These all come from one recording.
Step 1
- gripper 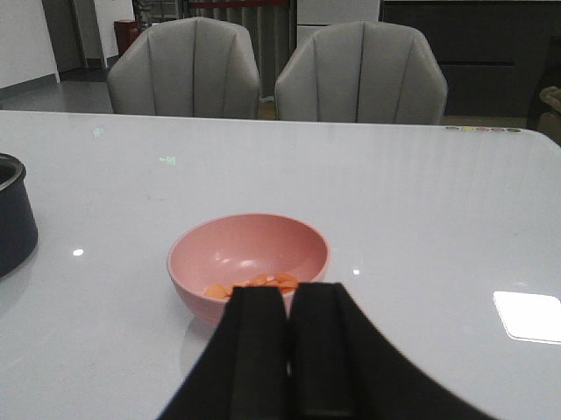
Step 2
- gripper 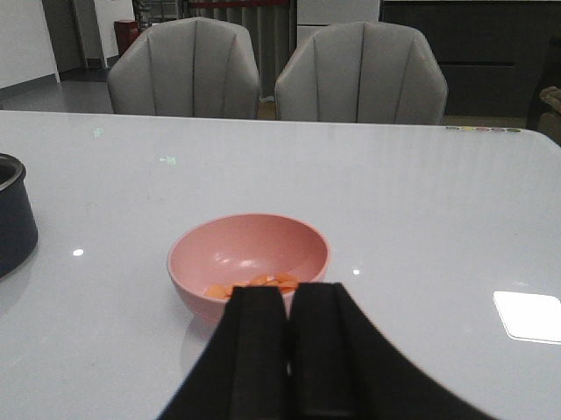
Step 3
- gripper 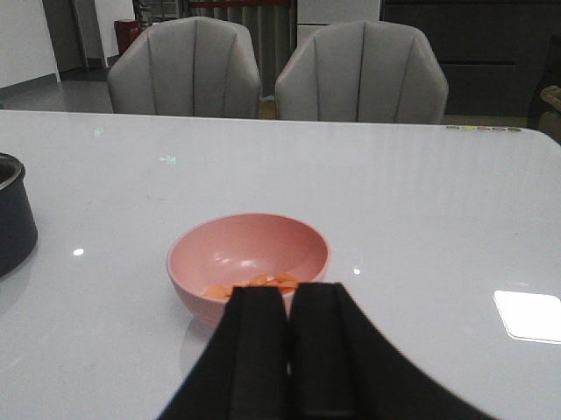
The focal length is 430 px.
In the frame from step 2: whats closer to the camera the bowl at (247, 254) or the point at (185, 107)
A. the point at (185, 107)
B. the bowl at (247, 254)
B. the bowl at (247, 254)
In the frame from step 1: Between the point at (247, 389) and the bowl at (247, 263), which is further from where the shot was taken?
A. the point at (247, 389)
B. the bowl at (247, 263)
B. the bowl at (247, 263)
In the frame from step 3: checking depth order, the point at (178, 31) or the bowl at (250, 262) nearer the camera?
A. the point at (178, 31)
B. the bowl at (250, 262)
B. the bowl at (250, 262)
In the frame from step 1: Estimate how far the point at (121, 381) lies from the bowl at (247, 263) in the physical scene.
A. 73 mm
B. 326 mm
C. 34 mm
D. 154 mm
D. 154 mm
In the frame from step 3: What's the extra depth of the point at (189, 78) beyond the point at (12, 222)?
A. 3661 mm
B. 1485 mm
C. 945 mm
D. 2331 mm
C. 945 mm
